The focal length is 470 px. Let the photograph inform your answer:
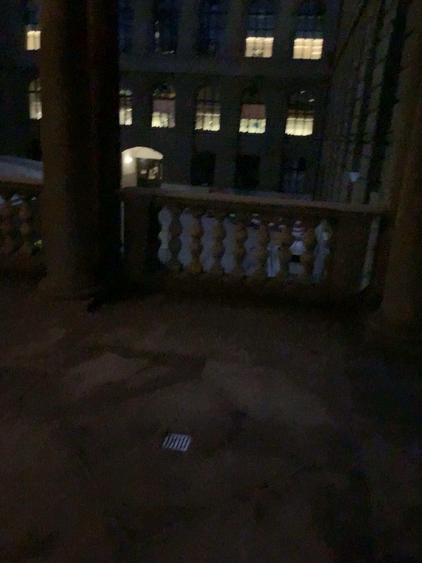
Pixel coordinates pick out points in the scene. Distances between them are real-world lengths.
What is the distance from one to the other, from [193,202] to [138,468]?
110 inches

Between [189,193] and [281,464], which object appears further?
[189,193]

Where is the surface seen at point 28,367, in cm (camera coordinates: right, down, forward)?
(-123, 62, 315)

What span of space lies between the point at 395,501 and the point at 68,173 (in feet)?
10.9

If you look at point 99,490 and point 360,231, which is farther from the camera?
point 360,231

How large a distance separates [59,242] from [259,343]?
75.5 inches

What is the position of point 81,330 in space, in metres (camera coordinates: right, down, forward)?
(-1.03, 0.44, 3.73)

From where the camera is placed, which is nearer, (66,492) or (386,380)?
(66,492)

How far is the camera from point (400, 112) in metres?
4.04

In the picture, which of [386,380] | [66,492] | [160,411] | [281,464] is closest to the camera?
[66,492]

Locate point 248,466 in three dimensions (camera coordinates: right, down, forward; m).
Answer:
(0.19, 0.95, 2.32)

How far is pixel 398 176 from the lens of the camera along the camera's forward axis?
13.5ft

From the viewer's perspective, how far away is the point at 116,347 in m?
3.49

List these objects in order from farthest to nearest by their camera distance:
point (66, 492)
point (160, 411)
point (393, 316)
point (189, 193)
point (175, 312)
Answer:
point (189, 193) → point (175, 312) → point (393, 316) → point (160, 411) → point (66, 492)

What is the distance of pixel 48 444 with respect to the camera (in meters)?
2.39

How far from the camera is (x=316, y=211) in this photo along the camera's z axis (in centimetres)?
432

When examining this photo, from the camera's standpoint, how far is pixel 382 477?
2.29 m

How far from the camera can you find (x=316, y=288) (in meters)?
4.55

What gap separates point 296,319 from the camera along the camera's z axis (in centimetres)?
422

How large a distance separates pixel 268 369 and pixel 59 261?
6.75 feet

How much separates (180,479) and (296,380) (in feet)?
4.07

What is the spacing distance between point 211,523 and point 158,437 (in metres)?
0.64

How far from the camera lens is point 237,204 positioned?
14.5ft
